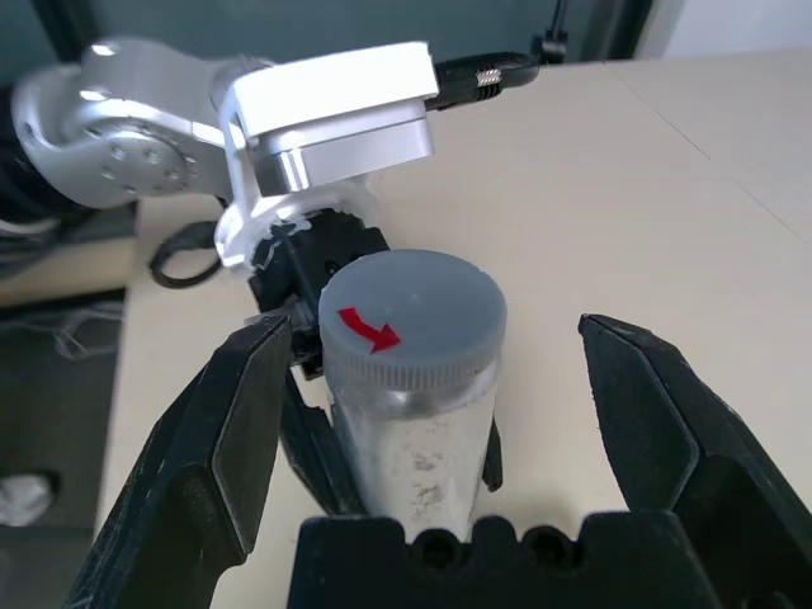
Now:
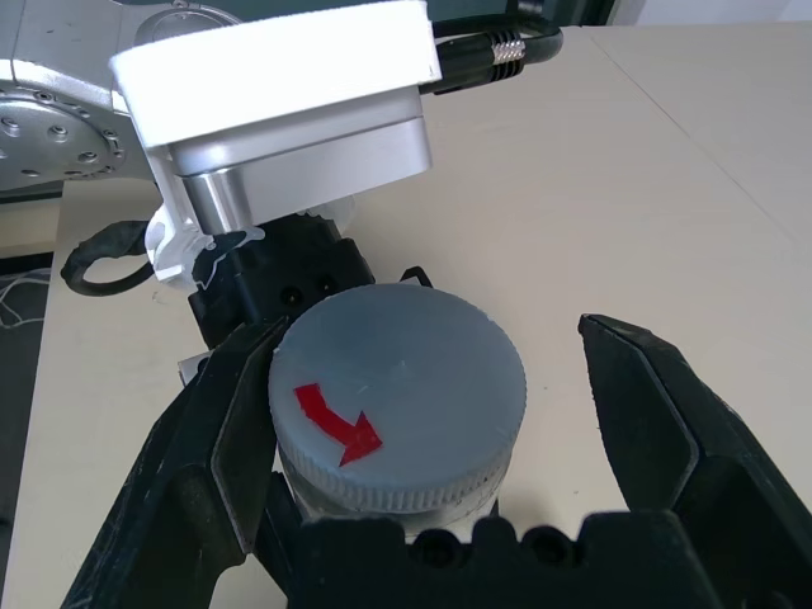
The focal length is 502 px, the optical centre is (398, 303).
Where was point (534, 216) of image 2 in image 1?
[558, 241]
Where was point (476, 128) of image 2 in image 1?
[502, 163]
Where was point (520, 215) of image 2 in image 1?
[544, 240]
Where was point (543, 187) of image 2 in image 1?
[567, 214]
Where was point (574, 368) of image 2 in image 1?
hidden
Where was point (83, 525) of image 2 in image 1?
hidden
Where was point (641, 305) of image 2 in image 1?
[663, 321]
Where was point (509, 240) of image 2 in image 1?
[533, 263]
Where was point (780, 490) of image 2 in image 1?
on the gripper
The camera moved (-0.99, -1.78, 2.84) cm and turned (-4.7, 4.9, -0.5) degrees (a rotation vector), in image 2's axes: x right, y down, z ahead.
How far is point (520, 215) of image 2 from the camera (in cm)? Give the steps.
Match in image 1: (544, 240)
Lens distortion: small
With the camera's turn undone = (544, 240) rotated by (4.7, -4.9, 0.5) degrees = (501, 200)
Disparity in x = 501 - 520 = -19 px
Pixels from centre = 501 - 398 = 103 px
Depth = (focal length × move right - pixels from centre × move ahead) / disparity = (502 × (-0.99) - 103 × 2.84) / (-19) = (-496.98 - 292.52) / (-19) = -789.5 / (-19) = 41.6 cm
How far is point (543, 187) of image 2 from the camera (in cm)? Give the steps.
Match in image 1: (567, 214)
Lens distortion: small
With the camera's turn undone = (567, 214) rotated by (4.7, -4.9, 0.5) degrees = (524, 175)
Disparity in x = 524 - 543 = -19 px
Pixels from centre = 524 - 398 = 126 px
Depth = (focal length × move right - pixels from centre × move ahead) / disparity = (502 × (-0.99) - 126 × 2.84) / (-19) = (-496.98 - 357.84) / (-19) = -854.82 / (-19) = 45.0 cm
